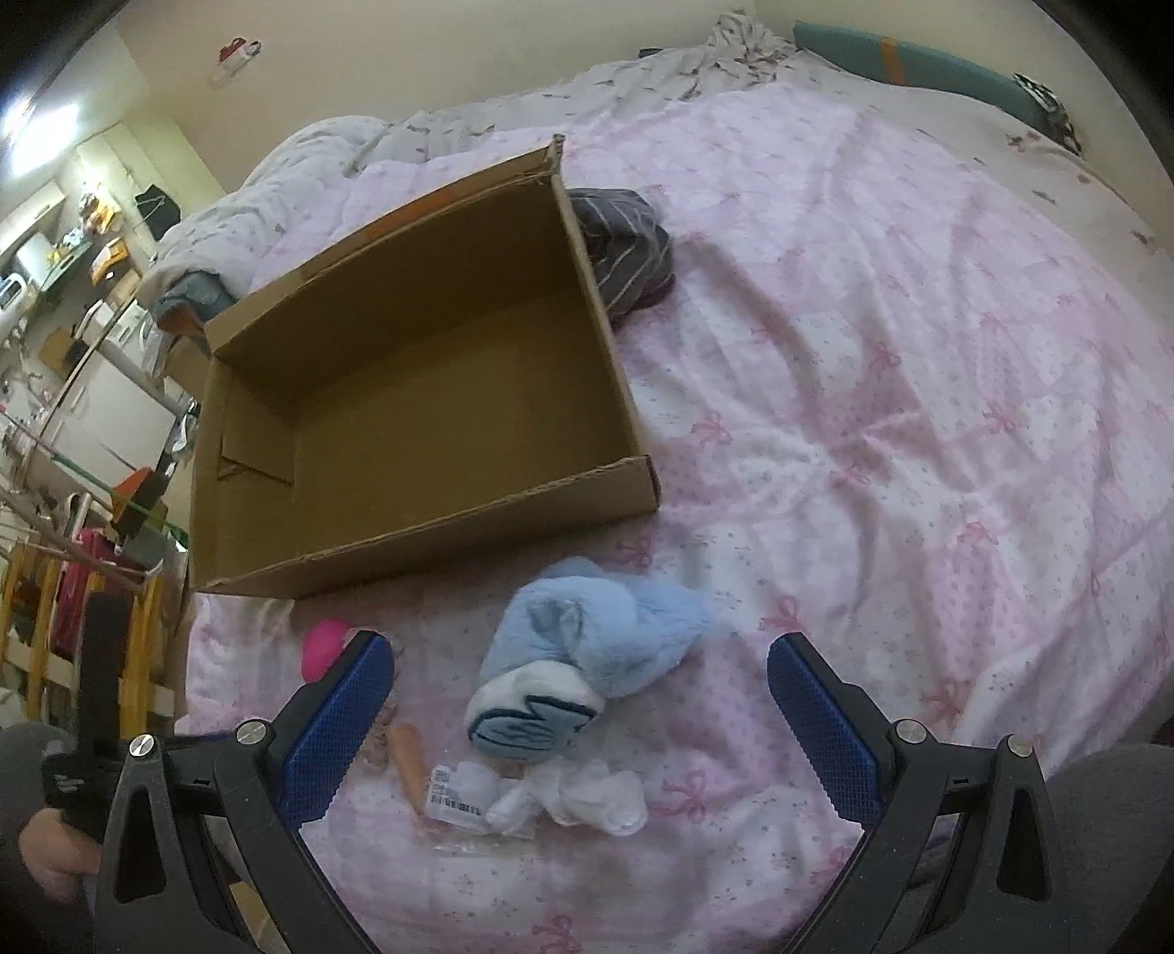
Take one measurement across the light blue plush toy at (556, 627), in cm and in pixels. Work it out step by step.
Real size ≈ 5.0 cm
Opposite edges: (526, 585), (608, 698)
Apparent size = √((608 − 526)² + (698 − 585)²) = 140 px
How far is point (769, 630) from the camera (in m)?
0.18
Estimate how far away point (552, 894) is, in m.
0.15
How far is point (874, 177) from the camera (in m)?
0.33
